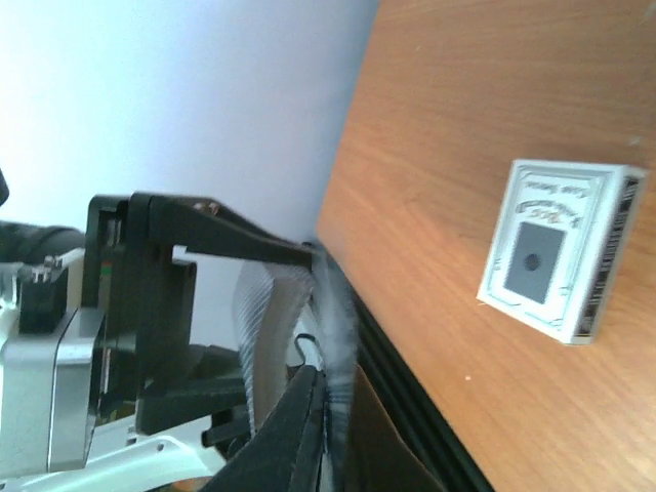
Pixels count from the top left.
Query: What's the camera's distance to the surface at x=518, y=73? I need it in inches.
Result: 10.4 in
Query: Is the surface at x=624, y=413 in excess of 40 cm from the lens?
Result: No
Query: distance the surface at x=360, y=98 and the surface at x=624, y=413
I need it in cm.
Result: 40.8 cm
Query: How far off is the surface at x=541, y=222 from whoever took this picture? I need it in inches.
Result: 8.5 in
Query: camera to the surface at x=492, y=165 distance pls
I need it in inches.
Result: 11.0 in
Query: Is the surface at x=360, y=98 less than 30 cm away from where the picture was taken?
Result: No
